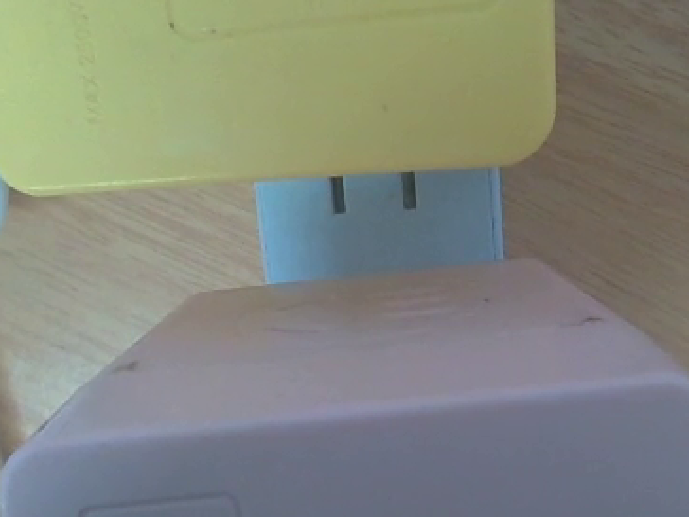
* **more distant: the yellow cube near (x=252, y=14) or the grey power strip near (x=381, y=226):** the grey power strip
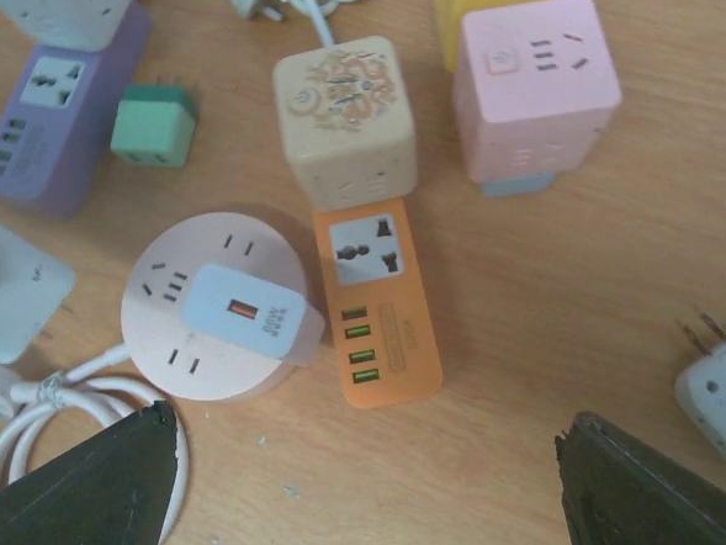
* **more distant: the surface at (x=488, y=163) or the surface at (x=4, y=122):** the surface at (x=4, y=122)
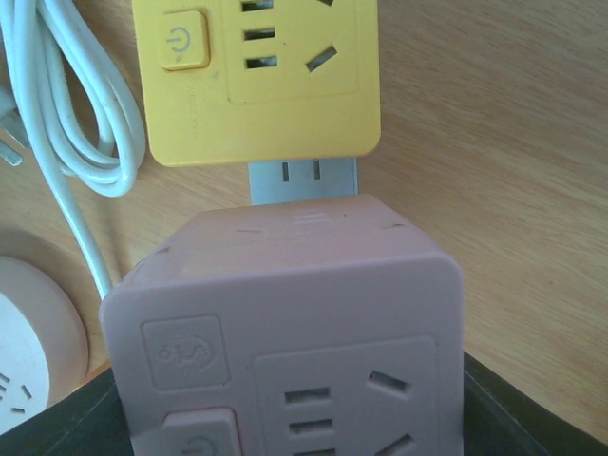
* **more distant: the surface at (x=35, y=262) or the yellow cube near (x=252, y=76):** the surface at (x=35, y=262)
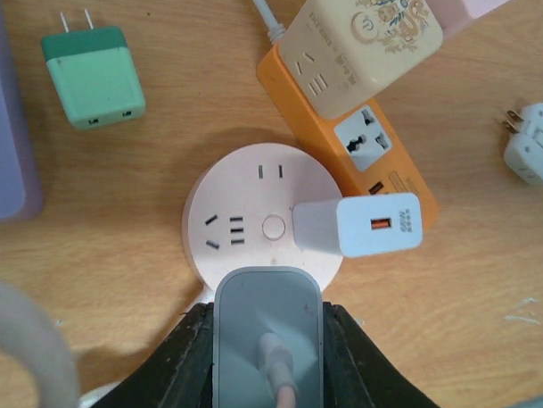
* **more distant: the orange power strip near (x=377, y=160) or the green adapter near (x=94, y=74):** the orange power strip
